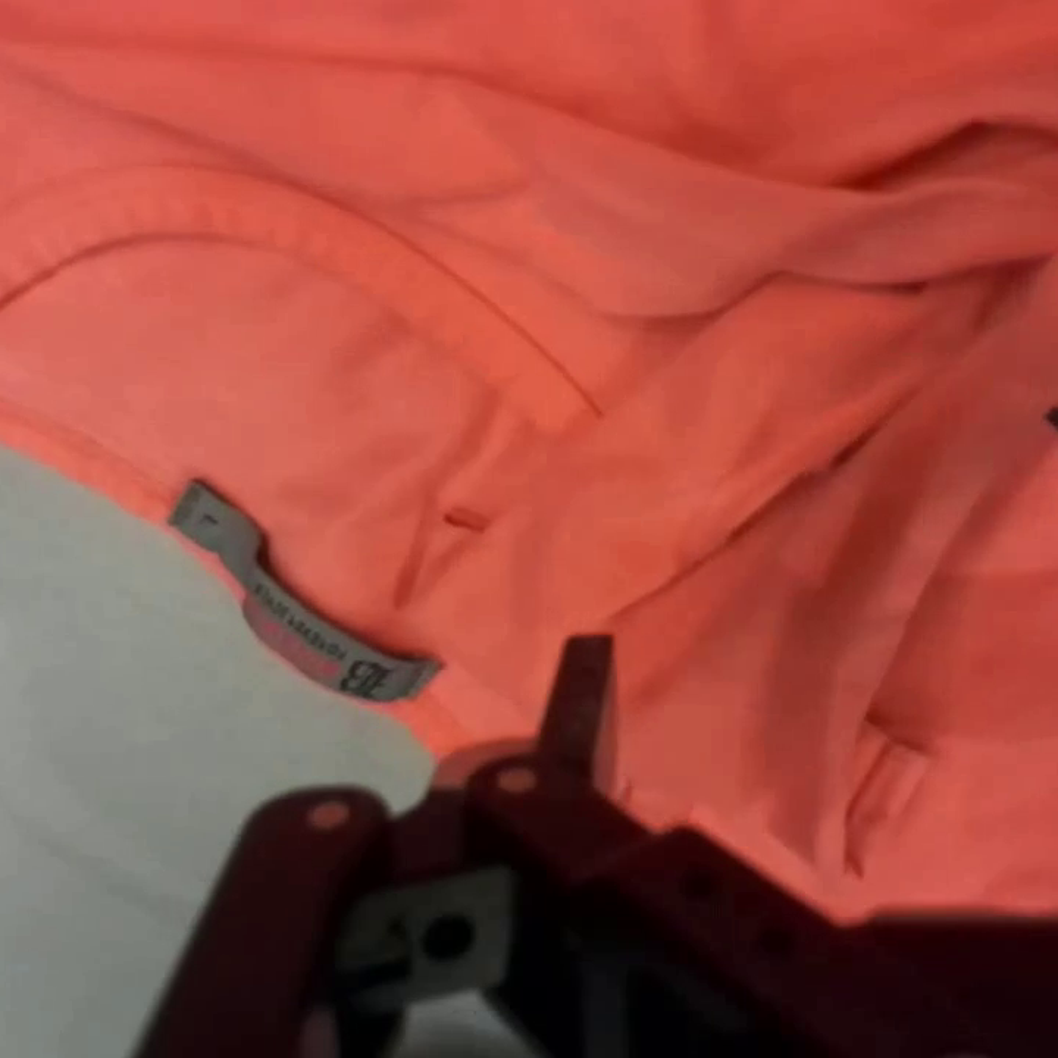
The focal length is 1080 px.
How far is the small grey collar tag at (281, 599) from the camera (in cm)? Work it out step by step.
Actual size ≈ 6.0 cm
Endpoints: (172, 515), (409, 697)
Size in pixels = √((409 - 172)² + (697 - 515)²) = 299 px
Distance from the camera = focal length · actual size / size in pixels = 1080 · 6.0 / 299 = 21.7 cm
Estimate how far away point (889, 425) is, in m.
0.180
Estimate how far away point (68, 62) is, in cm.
17.8
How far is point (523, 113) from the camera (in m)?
0.159
